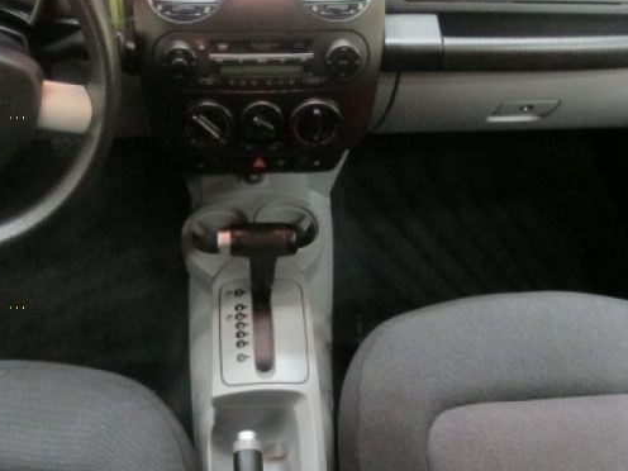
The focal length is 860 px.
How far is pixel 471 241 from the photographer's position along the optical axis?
1.66 metres

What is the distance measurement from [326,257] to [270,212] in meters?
0.15

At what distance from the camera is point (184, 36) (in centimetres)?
92

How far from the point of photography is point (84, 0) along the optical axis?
28.5 inches

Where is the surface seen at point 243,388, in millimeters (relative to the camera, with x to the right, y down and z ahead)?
(-91, 197, 1104)

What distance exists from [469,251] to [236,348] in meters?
0.66

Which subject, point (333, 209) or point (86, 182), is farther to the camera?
point (333, 209)

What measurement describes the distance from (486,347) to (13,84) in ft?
1.97

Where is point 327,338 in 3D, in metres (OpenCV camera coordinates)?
(0.02, 0.15, 1.28)

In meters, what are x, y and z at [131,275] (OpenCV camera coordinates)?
(-0.34, 0.07, 1.57)

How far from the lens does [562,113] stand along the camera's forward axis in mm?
1218

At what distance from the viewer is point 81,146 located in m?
0.79

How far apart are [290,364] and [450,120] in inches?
16.4

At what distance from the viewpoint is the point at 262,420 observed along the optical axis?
118 centimetres

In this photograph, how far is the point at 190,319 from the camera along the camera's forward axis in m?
1.32

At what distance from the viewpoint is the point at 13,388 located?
0.93 metres

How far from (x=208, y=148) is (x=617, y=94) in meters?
0.55

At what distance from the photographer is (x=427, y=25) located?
1.04 metres

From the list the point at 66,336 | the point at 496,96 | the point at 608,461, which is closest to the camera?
the point at 608,461

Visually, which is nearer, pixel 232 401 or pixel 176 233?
pixel 232 401

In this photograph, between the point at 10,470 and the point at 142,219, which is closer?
the point at 10,470

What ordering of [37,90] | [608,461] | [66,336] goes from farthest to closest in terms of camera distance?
[66,336] > [608,461] > [37,90]

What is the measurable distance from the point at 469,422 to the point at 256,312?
33cm
